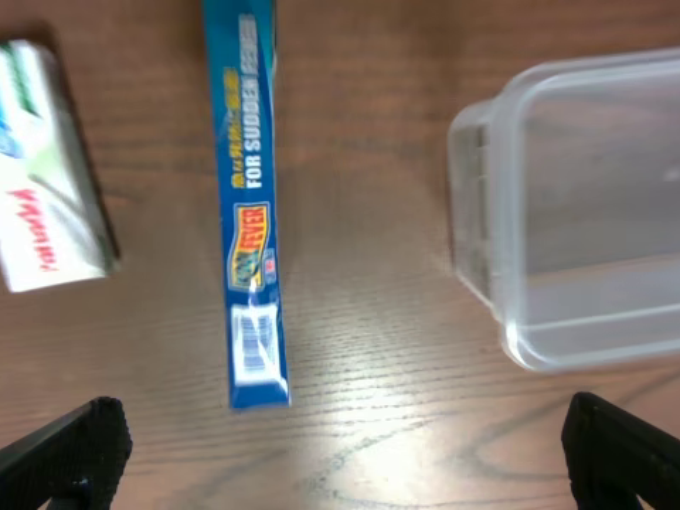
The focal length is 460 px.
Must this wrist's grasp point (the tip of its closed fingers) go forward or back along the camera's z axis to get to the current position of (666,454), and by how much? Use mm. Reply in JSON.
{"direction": "back", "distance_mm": 28}

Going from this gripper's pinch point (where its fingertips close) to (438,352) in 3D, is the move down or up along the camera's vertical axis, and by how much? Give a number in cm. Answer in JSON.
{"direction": "down", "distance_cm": 3.2}

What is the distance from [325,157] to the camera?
0.897 ft

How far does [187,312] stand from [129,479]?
12.7 cm

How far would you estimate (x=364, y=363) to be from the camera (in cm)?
30.6

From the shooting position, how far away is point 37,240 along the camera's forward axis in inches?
9.22

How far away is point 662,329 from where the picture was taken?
1.074ft

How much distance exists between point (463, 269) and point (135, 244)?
0.651 ft

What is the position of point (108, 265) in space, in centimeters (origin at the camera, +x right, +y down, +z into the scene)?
(-13.1, 0.6, 25.8)

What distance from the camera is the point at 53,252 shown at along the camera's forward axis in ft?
0.78

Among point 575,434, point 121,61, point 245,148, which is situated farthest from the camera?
point 121,61

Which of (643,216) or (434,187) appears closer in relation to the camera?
(434,187)

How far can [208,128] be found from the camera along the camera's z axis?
26.2cm

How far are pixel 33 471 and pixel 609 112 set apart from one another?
32.9 centimetres

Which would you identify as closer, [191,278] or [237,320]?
[237,320]

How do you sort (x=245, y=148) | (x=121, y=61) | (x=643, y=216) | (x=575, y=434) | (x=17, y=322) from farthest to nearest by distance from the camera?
(x=643, y=216)
(x=17, y=322)
(x=121, y=61)
(x=245, y=148)
(x=575, y=434)

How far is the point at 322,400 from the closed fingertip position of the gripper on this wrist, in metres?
0.22

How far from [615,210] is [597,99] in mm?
72

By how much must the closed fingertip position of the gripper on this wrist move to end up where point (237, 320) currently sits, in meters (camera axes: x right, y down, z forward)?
(-0.038, -0.008, 0.086)

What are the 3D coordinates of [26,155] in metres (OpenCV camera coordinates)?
(-0.156, -0.050, 0.224)

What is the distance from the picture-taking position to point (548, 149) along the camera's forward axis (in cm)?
28.8

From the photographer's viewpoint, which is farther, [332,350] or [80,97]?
[332,350]

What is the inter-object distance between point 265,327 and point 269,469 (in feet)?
0.59

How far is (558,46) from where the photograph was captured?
27.3 centimetres

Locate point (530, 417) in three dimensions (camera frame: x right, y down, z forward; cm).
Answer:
(13.7, 11.7, 33.2)

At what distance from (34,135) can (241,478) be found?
24.7cm

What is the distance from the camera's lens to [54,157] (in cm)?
22.9
